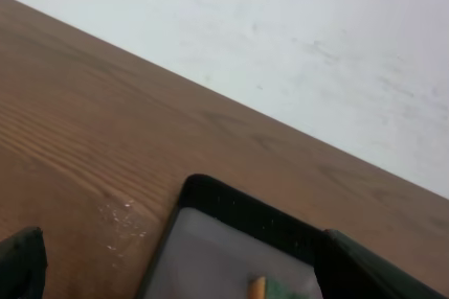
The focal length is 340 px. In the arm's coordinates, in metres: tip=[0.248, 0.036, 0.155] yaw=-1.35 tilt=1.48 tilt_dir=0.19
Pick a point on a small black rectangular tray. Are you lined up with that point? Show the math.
Small black rectangular tray: at (242, 206)
Going straight down, the gripper lands: below the picture
Error right in the picture ≈ 0.121 m
Error up in the picture ≈ 0.190 m
Picture right, in the arm's axes = (cos(yaw), sin(yaw)) = (cos(-1.35), sin(-1.35)) = (0.219, -0.976)
Picture up, in the arm's axes = (-sin(yaw), cos(yaw)) = (0.976, 0.219)
Move = error right × picture right + error up × picture up = 0.121 × (0.219, -0.976) + 0.190 × (0.976, 0.219) = (0.212, -0.076) m
New position = tip + move = (0.248, 0.036) + (0.212, -0.076) = (0.460, -0.040) m
Distance to move = √(0.212² + (-0.076)²) = 0.225 m
Lined up (within 0.02 m)? 0.225 ≥ 0.02, so no
